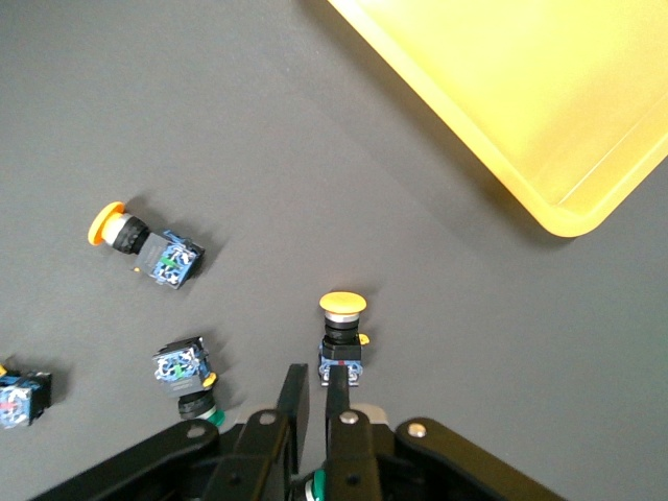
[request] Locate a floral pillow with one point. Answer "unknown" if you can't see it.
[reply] unknown
[request] Locate a yellow tray and estimate the distance from the camera (inches). Answer "unknown" if you can't see it.
[reply] column 522, row 93, 13.3 inches
[request] How far from the camera would you say the spot at column 48, row 483 is? [inches]
[reply] Depth: 14.5 inches.
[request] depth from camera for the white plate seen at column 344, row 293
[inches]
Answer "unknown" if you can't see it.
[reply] unknown
[request] What's the as-the-crow-flies distance from the spot at column 509, row 357 to the spot at column 438, row 194? [inches]
[reply] That's roughly 6.7 inches.
[request] Quick one: depth of the yellow button seen at column 343, row 332? [inches]
Answer "unknown" if you can't see it.
[reply] Depth: 13.3 inches.
